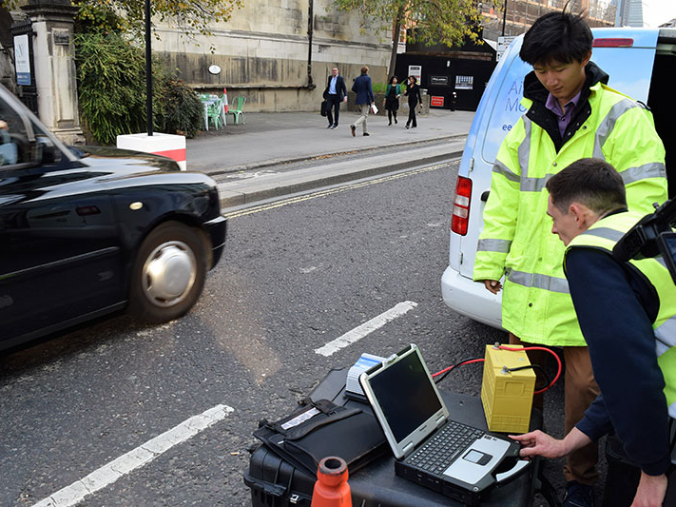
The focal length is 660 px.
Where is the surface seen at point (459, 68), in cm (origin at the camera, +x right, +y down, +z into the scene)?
(591, -902, 3218)

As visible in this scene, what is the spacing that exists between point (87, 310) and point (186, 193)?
3.61ft

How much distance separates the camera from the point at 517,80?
3762mm

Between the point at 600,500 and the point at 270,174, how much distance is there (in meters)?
8.97

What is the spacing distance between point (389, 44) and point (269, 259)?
2781 centimetres

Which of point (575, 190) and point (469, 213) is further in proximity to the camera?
point (469, 213)

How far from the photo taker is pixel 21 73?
12.5m

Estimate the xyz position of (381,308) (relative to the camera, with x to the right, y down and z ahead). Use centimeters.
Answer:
(34, 43, 514)

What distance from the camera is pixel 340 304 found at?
204 inches

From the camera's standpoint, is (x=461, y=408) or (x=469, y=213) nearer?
(x=461, y=408)

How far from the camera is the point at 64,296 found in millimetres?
3841

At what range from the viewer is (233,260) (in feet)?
20.7

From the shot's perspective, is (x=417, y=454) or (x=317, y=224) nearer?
(x=417, y=454)

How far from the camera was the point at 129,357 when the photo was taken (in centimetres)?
416

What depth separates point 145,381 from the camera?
12.6 feet

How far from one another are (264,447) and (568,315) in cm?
135

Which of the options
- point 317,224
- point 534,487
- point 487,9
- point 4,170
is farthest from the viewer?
point 487,9

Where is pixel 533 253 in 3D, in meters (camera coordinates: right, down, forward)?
(0.84, 0.00, 2.86)

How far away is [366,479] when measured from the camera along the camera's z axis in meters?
2.42

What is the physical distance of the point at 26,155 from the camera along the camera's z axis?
3.84m

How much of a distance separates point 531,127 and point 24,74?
12.1 meters

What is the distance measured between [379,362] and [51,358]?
2380 mm

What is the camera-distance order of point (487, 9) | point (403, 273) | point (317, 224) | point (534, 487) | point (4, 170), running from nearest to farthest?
point (534, 487)
point (4, 170)
point (403, 273)
point (317, 224)
point (487, 9)
